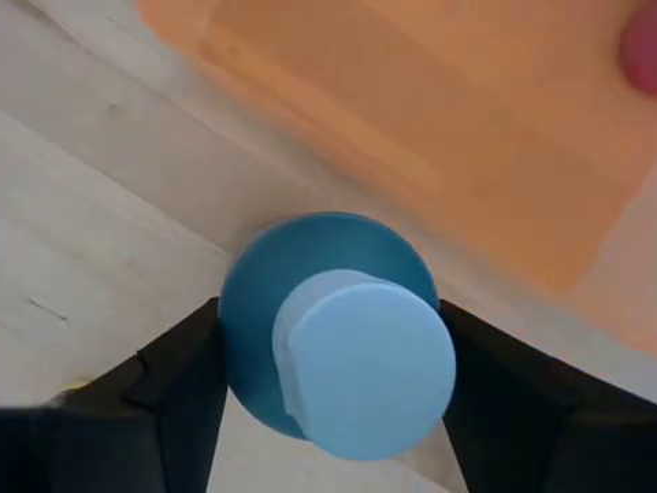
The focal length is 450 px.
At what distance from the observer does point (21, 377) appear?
21.2 cm

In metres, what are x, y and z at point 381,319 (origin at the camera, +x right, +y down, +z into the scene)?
(0.007, 0.011, 0.065)

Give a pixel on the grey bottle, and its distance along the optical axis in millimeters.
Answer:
(331,348), 65 millimeters

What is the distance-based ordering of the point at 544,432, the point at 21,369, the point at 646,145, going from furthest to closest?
the point at 646,145 > the point at 21,369 > the point at 544,432

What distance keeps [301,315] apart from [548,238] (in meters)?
0.21

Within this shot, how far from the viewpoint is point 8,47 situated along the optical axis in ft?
0.64

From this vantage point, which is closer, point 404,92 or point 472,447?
point 472,447

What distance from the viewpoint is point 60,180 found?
0.20 metres

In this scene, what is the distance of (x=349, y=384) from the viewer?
0.215ft

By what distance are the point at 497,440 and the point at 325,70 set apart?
0.609ft

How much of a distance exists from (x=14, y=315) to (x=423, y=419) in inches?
8.72

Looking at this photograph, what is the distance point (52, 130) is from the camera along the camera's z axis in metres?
0.20

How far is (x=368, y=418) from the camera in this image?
2.62 inches

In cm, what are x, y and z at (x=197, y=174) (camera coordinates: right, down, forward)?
(-6.4, -3.5, 21.4)

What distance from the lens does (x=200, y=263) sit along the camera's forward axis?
21.8 centimetres

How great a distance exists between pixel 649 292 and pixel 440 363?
23.7 centimetres

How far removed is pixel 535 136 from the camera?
233mm

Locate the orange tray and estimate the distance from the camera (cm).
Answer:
(429, 151), 22.7 cm

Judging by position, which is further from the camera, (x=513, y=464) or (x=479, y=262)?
(x=479, y=262)
